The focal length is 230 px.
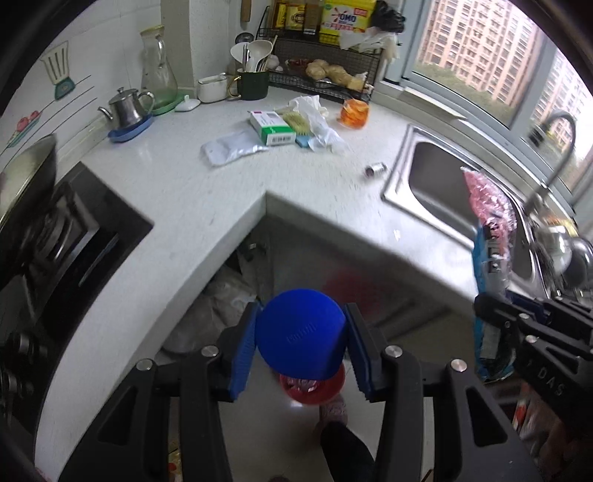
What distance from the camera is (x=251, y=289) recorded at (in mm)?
702

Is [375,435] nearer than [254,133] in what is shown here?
No

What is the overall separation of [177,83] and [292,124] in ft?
1.341

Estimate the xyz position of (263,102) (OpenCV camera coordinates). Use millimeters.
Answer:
(-86, -360, 474)

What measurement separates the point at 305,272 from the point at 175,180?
293mm

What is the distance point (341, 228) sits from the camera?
11.41 inches

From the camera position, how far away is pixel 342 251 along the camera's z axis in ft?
1.067

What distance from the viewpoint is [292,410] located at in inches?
28.89

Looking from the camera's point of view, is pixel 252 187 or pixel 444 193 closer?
pixel 252 187

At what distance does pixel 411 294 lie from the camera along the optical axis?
332 mm

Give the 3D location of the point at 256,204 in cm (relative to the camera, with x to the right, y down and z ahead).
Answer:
(-5.7, -5.9, 29.9)

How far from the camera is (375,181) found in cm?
34.4

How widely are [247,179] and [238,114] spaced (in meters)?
0.233

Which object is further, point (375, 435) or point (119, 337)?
point (375, 435)

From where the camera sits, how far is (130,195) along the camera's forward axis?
0.918ft

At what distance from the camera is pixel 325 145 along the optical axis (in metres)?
0.370

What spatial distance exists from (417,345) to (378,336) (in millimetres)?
512
